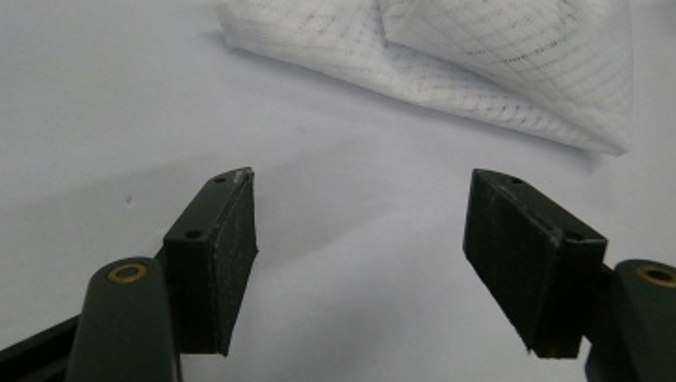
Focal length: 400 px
- Measure how far point <255, 106> and the cloth at <487, 54> are from each other.
- About 90 millimeters.
- Estimate, in the real 3D scene, the distance from point <372, 277> to point <413, 82>.
- About 79 millimeters.
- Which one's further back, the cloth at <487, 54> or point <153, 91>?
- The cloth at <487, 54>.
- checking depth order, point <576, 130> or point <255, 106> nearer the camera?
- Point <255, 106>.
